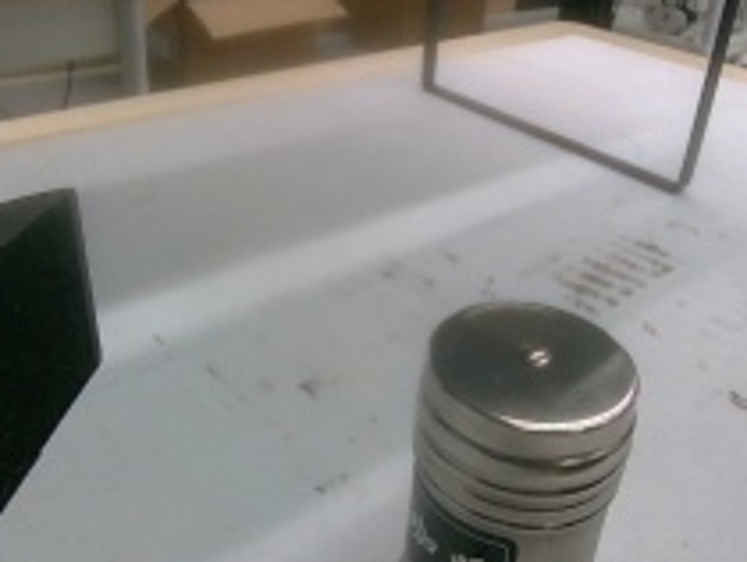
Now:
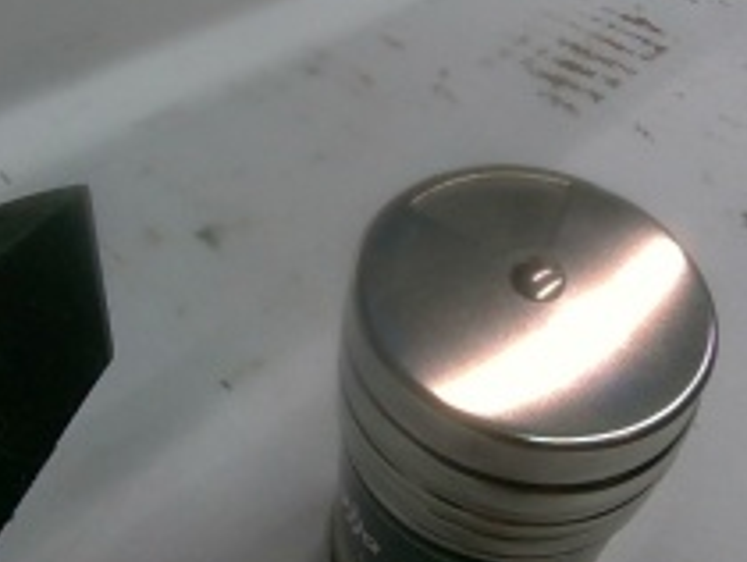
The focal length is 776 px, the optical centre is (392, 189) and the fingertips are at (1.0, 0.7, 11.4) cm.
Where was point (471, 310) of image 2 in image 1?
[497, 368]
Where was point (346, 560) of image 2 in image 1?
out of view
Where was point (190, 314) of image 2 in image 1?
[294, 440]
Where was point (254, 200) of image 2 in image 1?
[342, 365]
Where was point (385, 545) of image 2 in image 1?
[441, 542]
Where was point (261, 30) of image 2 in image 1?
[349, 244]
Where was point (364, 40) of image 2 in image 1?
[428, 254]
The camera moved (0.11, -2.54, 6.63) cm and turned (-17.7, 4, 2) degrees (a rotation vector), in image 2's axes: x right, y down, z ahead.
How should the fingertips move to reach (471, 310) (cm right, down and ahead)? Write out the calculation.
Match in image 1: (497, 368)
Lens distortion: small
Corrected for the turn = (497, 368) rotated by (17.7, -4, -2) degrees = (442, 122)
Shift in y = 122 - 310 = -188 px
Pixels from centre = 122 - 189 = -67 px
Depth = (focal length * move down - pixels from centre * move ahead) / shift = (776 * (-2.54) - (-67) * 6.63) / (-188) = (-1971.04 - (-444.21)) / (-188) = -1526.83 / (-188) = 8.1 cm
Right of the camera = (x - centre x) * depth / focal length = (471 - 392) * 8.1 / 776 = 0.8 cm
Down from the camera = (y - centre y) * depth / focal length = (310 - 189) * 8.1 / 776 = 1.3 cm
From the fingertips = (right, down, depth) - fingertips = (0.8, 1.3, 8.1) - (1.0, 0.7, 11.4) = (-0.2, 0.6, -3.3) cm
Would closing now pinch that exact spot? maybe
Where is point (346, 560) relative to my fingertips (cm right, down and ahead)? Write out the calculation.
Match in image 1: out of view, so can't triangulate
Depth by eye: about 11.5 cm
Right of the camera = (x - centre x) * depth / focal length = (346 - 392) * 11.5 / 776 = -0.7 cm
Down from the camera = (y - centre y) * depth / focal length = (560 - 189) * 11.5 / 776 = 5.5 cm
From the fingertips = (right, down, depth) - fingertips = (-0.7, 5.5, 11.5) - (1.0, 0.7, 11.4) = (-1.7, 4.8, 0.1) cm
Would closing now pinch that exact spot? no
